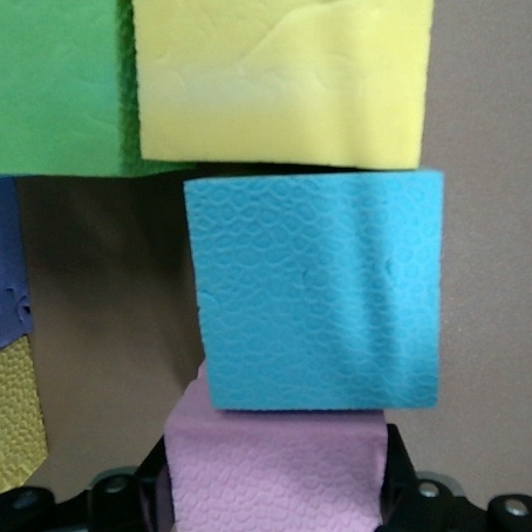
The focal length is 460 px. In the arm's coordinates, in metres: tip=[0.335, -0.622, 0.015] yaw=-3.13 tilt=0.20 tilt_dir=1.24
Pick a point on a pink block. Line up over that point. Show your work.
Pink block: pixel (274, 498)
Spot straight below the gripper: (284, 457)
Gap right in the image ~ 0.002 m
Gap up in the image ~ 0.014 m, after correcting for the viewing angle (in raw pixels, the point is below the landing spot)
Image right, in the arm's axes = (cos(yaw), sin(yaw)) = (cos(-3.13), sin(-3.13)) = (-1.000, -0.012)
Image up, in the arm's axes = (-sin(yaw), cos(yaw)) = (0.012, -1.000)
Move = gap right * image right + gap up * image up = 0.002 * (-1.000, -0.012) + 0.014 * (0.012, -1.000) = (-0.002, -0.014) m
New position = tip + move = (0.335, -0.622) + (-0.002, -0.014) = (0.333, -0.636) m
Distance to move = sqrt((-0.002)**2 + (-0.014)**2) = 0.014 m
Lined up to begin with (within 0.02 m)? 0.014 < 0.02, so yes
